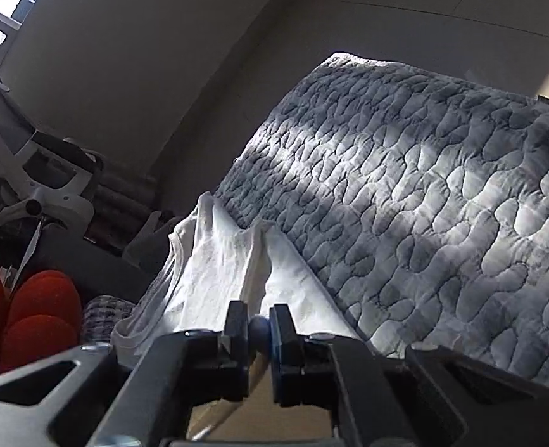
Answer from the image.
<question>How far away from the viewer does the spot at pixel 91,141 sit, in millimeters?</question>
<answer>It's 2326 mm away.</answer>
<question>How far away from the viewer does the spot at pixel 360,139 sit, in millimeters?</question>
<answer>It's 357 mm away.</answer>
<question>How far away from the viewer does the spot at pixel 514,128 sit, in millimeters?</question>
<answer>It's 237 mm away.</answer>
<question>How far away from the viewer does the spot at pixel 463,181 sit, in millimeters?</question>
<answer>It's 253 mm away.</answer>
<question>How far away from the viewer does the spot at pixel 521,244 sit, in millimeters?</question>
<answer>It's 199 mm away.</answer>
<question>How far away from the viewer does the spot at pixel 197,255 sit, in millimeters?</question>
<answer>It's 461 mm away.</answer>
